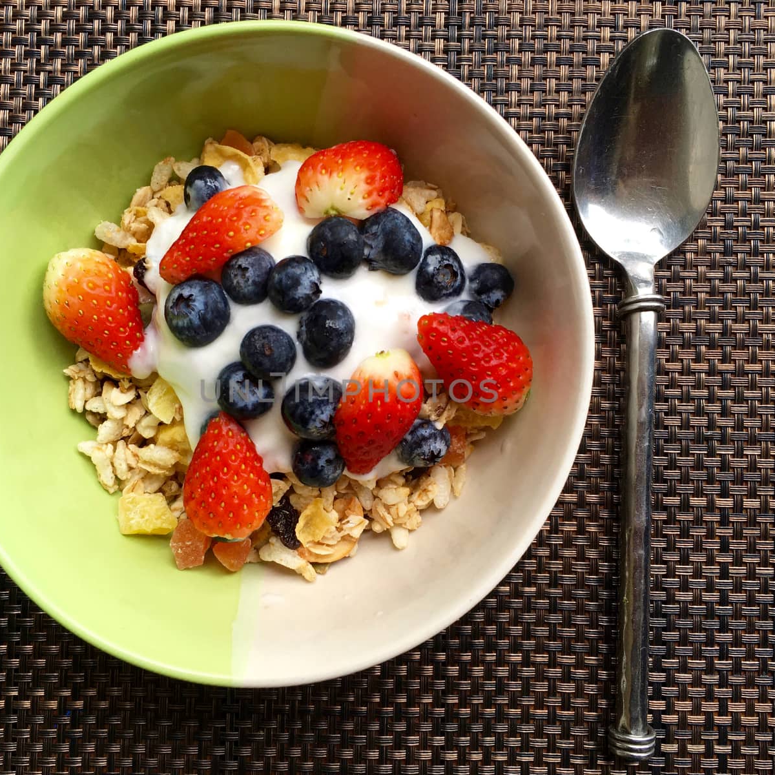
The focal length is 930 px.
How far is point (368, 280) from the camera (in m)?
0.222
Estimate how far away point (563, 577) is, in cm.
25.2
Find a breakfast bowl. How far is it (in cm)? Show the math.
Pixel: (30, 358)
Edge pixels: (133, 662), (355, 37)
Size in the image = √((355 - 133)² + (662 - 37)²) = 663 px
Physical size ≈ 16.0 cm
Depth = focal length · physical size / size in the image = 930 · 16.0 / 663 = 22.4 cm
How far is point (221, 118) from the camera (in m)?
0.237
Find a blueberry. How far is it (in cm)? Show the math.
Pixel: (196, 311)
Edge pixels: (192, 346), (200, 277)
Size in the image = √((200 - 192)² + (346 - 277)²) = 69 px
Physical size ≈ 1.6 cm
Depth = focal length · physical size / size in the image = 930 · 1.6 / 69 = 21.6 cm
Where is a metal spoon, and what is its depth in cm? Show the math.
Pixel: (646, 227)
Edge pixels: (630, 759), (656, 30)
Size in the image = √((656 - 630)² + (759 - 30)²) = 729 px
Physical size ≈ 19.6 cm
Depth = focal length · physical size / size in the image = 930 · 19.6 / 729 = 25.0 cm
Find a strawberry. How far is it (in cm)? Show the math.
Pixel: (226, 482)
Edge pixels: (222, 413), (230, 537)
Size in the image = √((230 - 222)² + (537 - 413)²) = 124 px
Physical size ≈ 2.9 cm
Depth = focal length · physical size / size in the image = 930 · 2.9 / 124 = 21.8 cm
